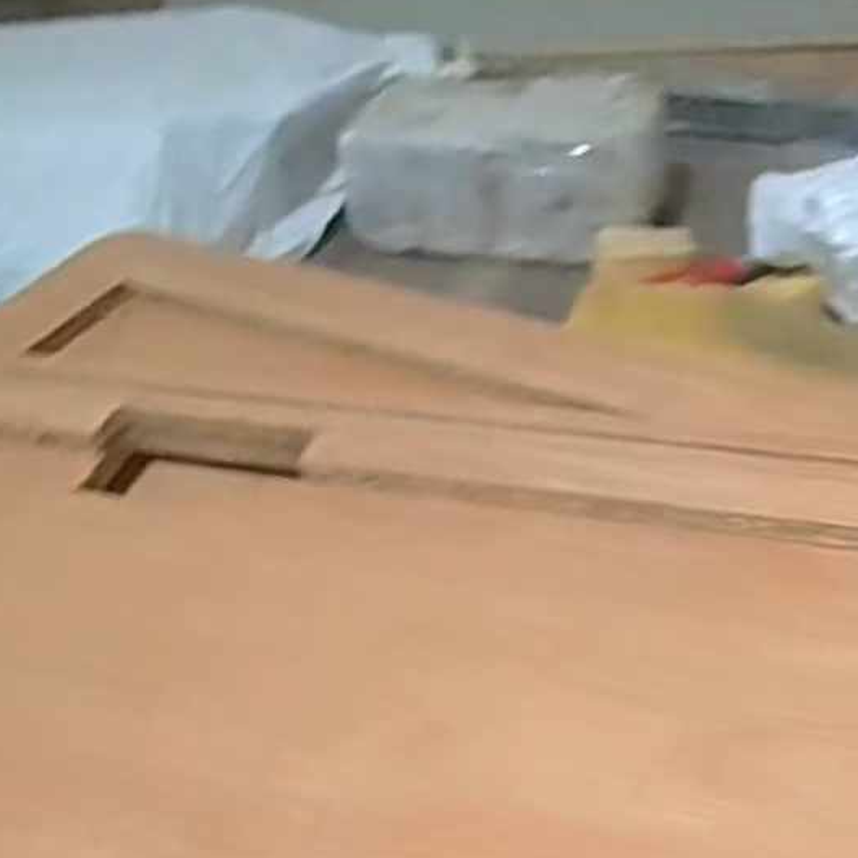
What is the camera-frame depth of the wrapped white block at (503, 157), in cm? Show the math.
Edge pixels: (340, 163), (665, 163)
Actual size across the line of sight ≈ 25.0 cm
Size in the image = 665 - 340 = 325 px
Focal length ≈ 1150 px
Depth = focal length · actual size / size in the image = 1150 · 25.0 / 325 = 88.5 cm
